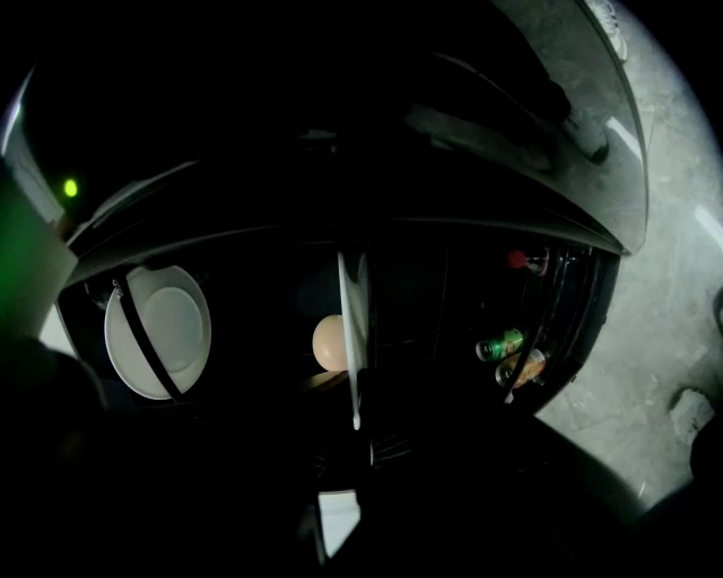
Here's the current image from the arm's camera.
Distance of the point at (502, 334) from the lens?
~31.0cm
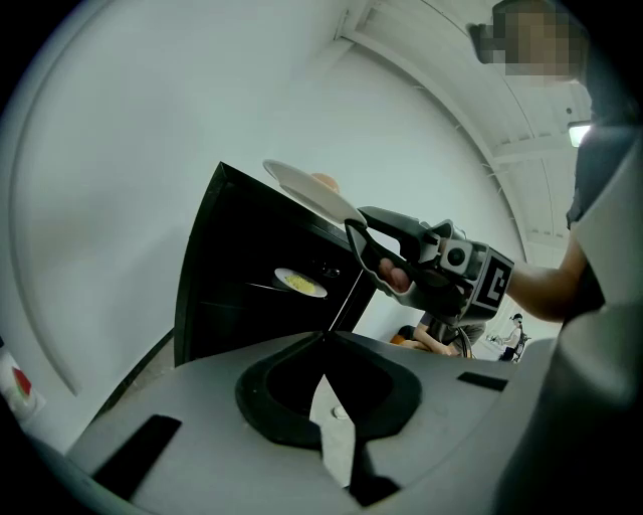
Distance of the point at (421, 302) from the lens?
~11.8cm
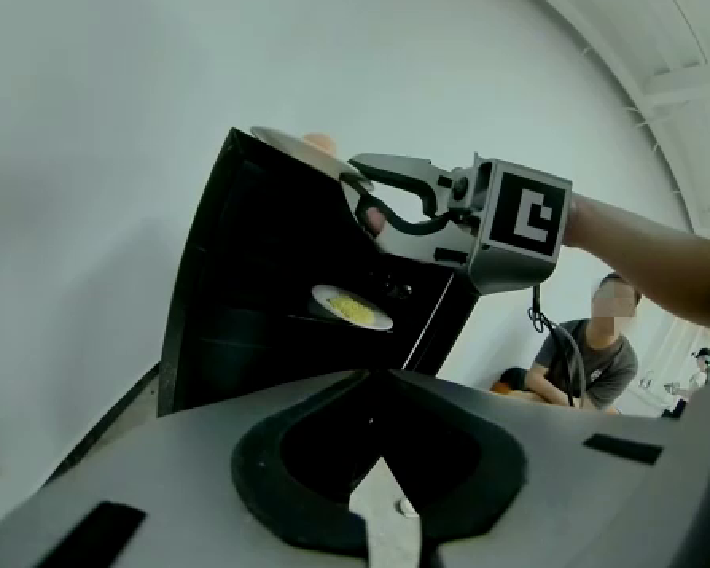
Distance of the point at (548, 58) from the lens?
~74.3cm
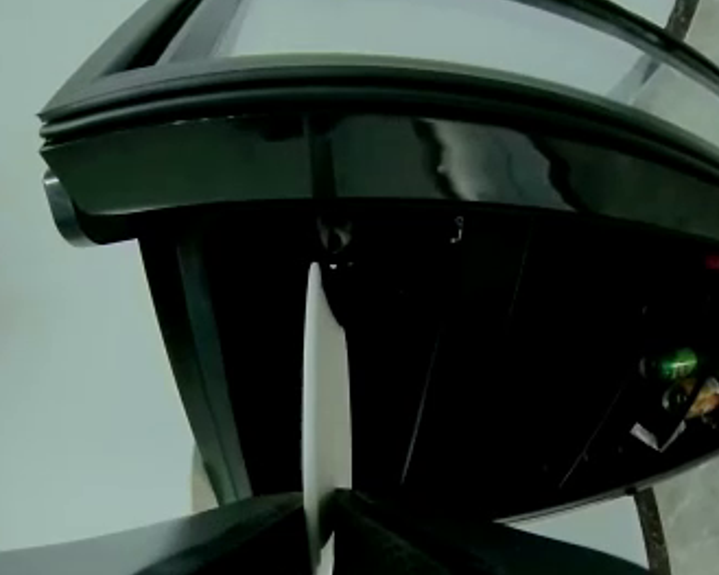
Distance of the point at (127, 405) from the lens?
~70.6cm
